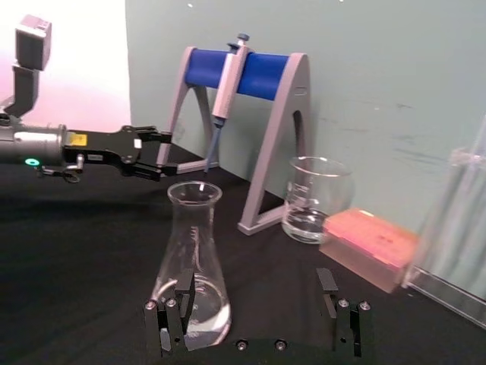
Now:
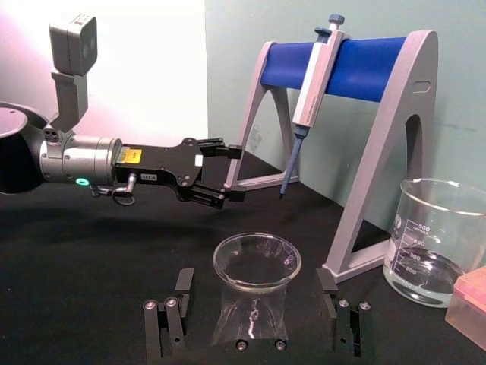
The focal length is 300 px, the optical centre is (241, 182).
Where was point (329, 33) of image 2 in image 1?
[238, 47]
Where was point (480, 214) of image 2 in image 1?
[338, 176]
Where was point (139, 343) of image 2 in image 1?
[99, 285]
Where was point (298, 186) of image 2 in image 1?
[218, 170]
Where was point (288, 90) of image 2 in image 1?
[208, 88]
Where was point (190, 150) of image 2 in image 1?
[129, 135]
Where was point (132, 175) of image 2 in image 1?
[80, 155]
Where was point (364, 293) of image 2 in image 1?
[268, 238]
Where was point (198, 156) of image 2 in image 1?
[137, 140]
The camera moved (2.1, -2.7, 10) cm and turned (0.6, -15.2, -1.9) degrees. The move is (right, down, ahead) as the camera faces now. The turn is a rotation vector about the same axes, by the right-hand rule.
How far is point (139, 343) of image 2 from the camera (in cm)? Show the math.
Match in image 1: (99, 285)
Lens distortion: small
Corrected for the turn = (99, 285) rotated by (-0.6, 15.2, 1.9) degrees = (184, 277)
Shift in y = 277 - 343 = -66 px
Pixels from centre = 277 - 182 = 95 px
Depth = (focal length × move down - pixels from centre × move ahead) / shift = (300 × (-2.7) - 95 × 10) / (-66) = (-810 - 950) / (-66) = -1760 / (-66) = 26.7 cm
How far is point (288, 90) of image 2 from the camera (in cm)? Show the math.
Match in image 1: (208, 88)
Lens distortion: small
Corrected for the turn = (208, 88) rotated by (-0.6, 15.2, 1.9) degrees = (291, 91)
Shift in x = 291 - 288 = 3 px, too small to triangulate
Depth by eye ≈ 62.3 cm
